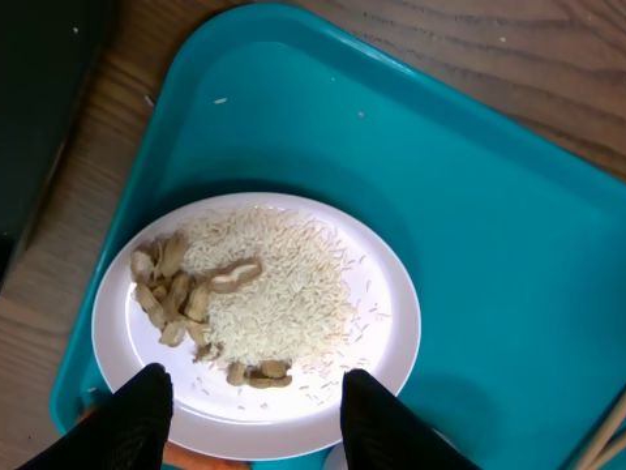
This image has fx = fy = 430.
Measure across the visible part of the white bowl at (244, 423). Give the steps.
Physical span ≈ 18.2 cm
Edges: (93, 327), (419, 327)
Span in the image = 419 - 93 = 326 px
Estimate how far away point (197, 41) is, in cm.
17.9
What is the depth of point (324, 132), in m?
0.211
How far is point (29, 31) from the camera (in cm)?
19.1
